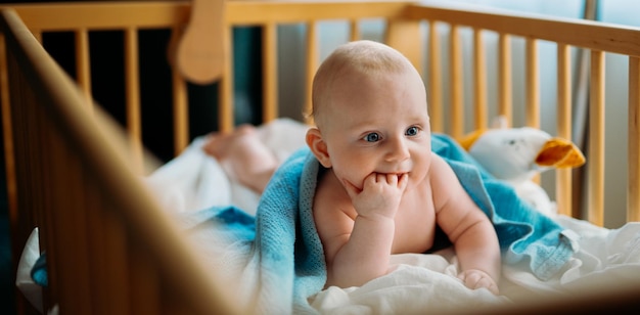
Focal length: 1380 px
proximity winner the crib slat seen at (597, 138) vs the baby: baby
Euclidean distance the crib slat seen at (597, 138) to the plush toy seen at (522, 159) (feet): 0.4
